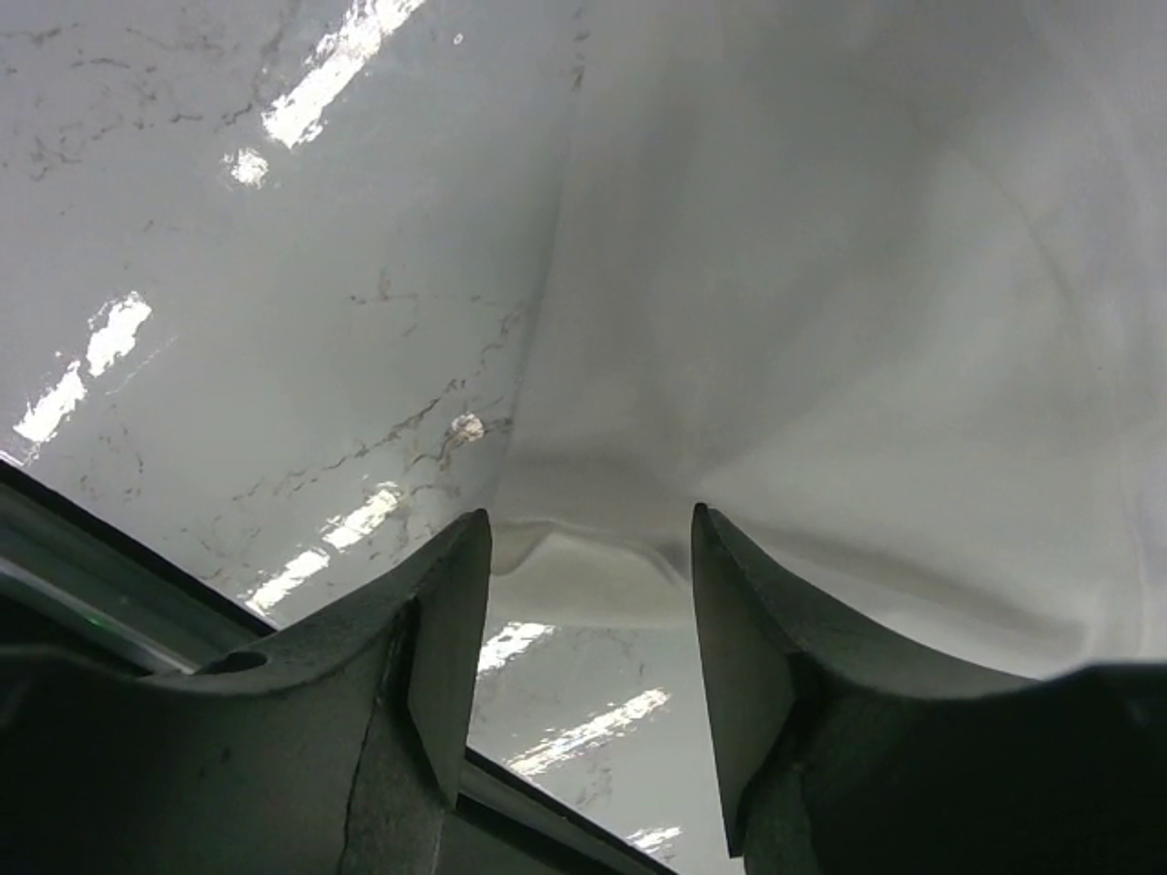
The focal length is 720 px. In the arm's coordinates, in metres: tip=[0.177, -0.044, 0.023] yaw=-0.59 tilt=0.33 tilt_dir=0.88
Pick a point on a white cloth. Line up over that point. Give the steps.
White cloth: pixel (852, 314)
Going straight down, the gripper lands at: (584, 483)
Offset right in the picture: about 0.053 m
Offset up in the picture: about 0.041 m
Picture right, in the arm's axes = (cos(yaw), sin(yaw)) = (cos(-0.59), sin(-0.59)) = (0.831, -0.556)
Picture up, in the arm's axes = (-sin(yaw), cos(yaw)) = (0.556, 0.831)
Move = offset right * picture right + offset up * picture up = 0.053 * (0.831, -0.556) + 0.041 * (0.556, 0.831) = (0.067, 0.005) m
Goal = tip + move = (0.177, -0.044) + (0.067, 0.005) = (0.244, -0.039) m
Length of the move = sqrt(0.067^2 + 0.005^2) = 0.067 m
Lined up before the move (within 0.02 m)? 0.067 >= 0.02, so no
